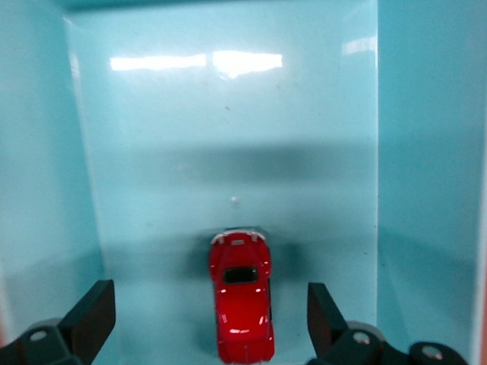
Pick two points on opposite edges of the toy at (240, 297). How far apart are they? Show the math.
Actual span ≈ 3.9 cm
Endpoints: (214, 298), (270, 296)
Span in pixels = sqrt((270 - 214)^2 + (298 - 296)^2) = 56 px
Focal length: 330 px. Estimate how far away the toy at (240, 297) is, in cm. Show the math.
Depth = focal length * actual span / span in pixels = 330 * 3.9 / 56 = 23.0 cm
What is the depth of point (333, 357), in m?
0.095
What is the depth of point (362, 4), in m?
0.227
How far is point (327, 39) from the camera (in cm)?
23.2
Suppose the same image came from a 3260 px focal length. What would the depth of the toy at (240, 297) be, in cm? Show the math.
Depth = focal length * actual span / span in pixels = 3260 * 3.9 / 56 = 227.0 cm
